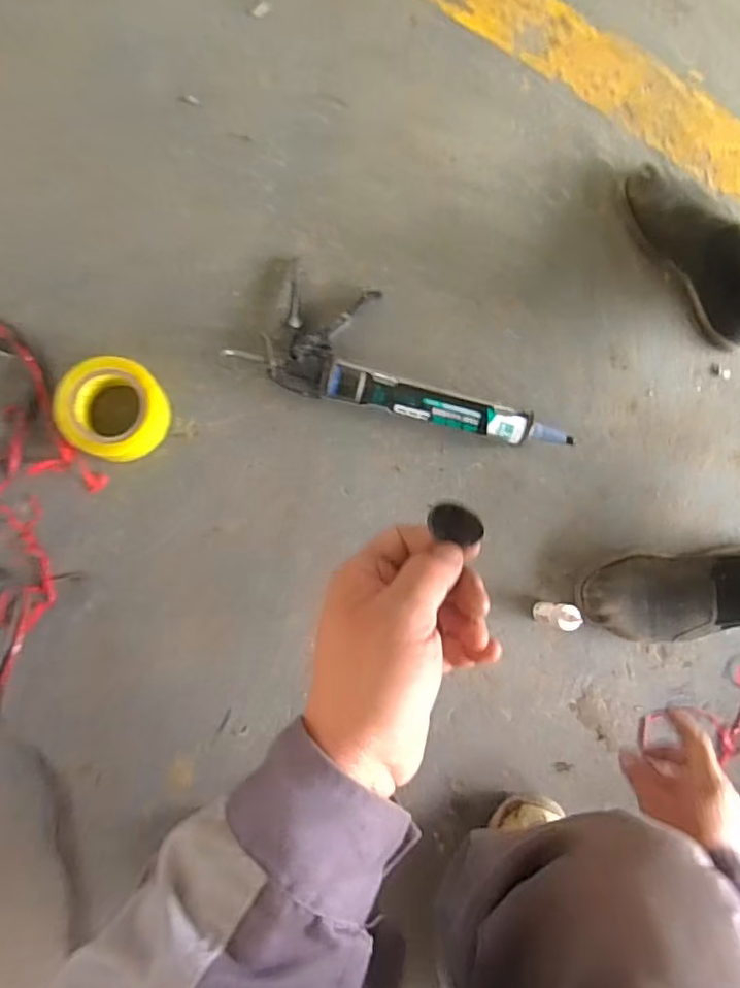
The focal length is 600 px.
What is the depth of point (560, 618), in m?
0.71
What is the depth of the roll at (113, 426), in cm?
70.3
